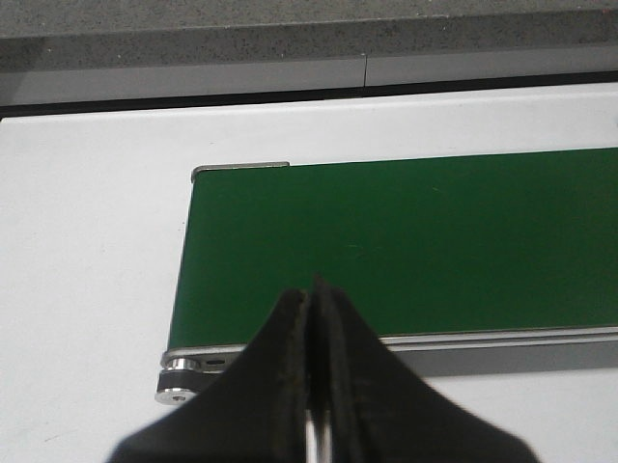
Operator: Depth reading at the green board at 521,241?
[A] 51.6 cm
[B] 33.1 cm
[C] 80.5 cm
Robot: B
